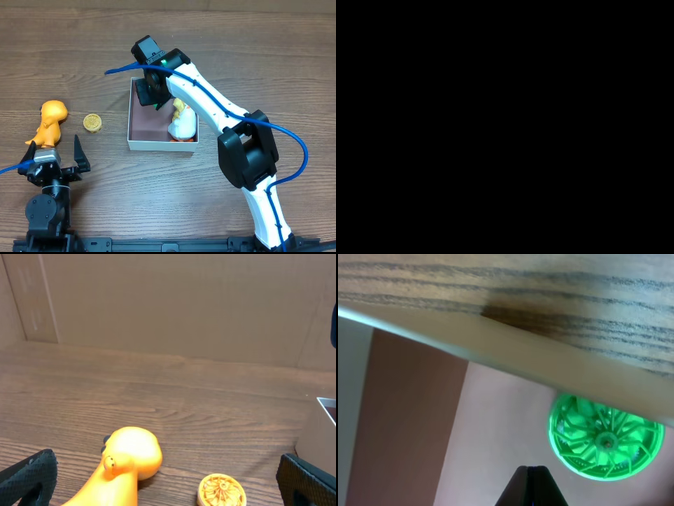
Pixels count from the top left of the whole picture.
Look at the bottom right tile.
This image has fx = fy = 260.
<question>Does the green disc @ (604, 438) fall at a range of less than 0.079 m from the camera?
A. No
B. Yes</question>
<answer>A.</answer>
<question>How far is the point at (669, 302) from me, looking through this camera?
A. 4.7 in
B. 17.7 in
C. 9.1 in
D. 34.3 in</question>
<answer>A.</answer>
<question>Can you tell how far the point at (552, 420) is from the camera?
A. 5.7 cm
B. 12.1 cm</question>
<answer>B.</answer>
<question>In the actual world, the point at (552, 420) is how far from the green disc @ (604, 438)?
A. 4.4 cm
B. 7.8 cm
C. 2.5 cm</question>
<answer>C.</answer>
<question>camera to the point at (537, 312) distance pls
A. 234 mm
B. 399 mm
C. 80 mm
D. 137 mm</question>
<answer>D.</answer>
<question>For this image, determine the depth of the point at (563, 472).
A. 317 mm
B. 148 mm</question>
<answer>B.</answer>
